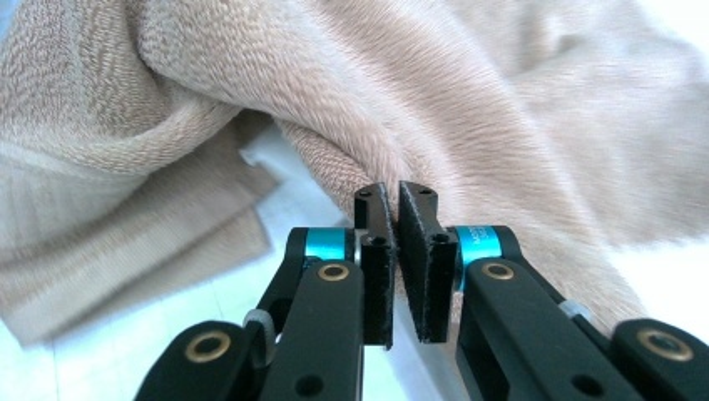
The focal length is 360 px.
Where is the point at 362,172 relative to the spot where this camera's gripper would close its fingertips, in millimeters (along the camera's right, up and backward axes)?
(-6, 18, -18)

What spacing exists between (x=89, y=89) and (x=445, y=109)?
140 mm

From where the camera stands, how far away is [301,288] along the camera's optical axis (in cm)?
6.6

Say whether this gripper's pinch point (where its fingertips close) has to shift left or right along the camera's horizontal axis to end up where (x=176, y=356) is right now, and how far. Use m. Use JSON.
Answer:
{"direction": "left", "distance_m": 0.035}

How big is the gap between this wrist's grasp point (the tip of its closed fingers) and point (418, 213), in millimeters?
24

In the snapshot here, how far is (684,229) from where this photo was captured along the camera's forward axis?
0.623ft

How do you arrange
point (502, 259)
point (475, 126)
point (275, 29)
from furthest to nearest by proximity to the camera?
1. point (475, 126)
2. point (275, 29)
3. point (502, 259)

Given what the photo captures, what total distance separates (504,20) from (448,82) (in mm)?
141

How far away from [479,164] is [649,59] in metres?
0.179

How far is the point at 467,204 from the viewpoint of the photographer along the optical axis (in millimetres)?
156

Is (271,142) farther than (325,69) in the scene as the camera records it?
Yes

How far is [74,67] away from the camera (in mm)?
128

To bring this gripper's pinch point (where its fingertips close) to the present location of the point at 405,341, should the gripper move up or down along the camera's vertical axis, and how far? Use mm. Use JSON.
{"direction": "down", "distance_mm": 57}

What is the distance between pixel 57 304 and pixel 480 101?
0.219 meters

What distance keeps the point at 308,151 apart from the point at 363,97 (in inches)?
1.32

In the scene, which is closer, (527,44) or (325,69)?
(325,69)

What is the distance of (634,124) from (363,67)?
0.564 feet

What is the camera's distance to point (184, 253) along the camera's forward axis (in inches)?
7.35

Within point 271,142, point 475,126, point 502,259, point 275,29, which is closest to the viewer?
point 502,259

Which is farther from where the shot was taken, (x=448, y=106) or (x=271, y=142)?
(x=271, y=142)

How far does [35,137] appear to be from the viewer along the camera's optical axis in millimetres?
135

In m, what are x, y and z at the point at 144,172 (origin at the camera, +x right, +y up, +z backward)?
(-0.084, 0.012, -0.146)

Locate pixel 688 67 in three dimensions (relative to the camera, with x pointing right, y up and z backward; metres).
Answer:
(0.217, 0.087, -0.234)

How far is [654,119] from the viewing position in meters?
0.215

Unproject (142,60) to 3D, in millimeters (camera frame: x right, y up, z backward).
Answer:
(-80, 54, -138)

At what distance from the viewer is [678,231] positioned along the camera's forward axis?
190 mm

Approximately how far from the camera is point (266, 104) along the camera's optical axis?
0.424 feet
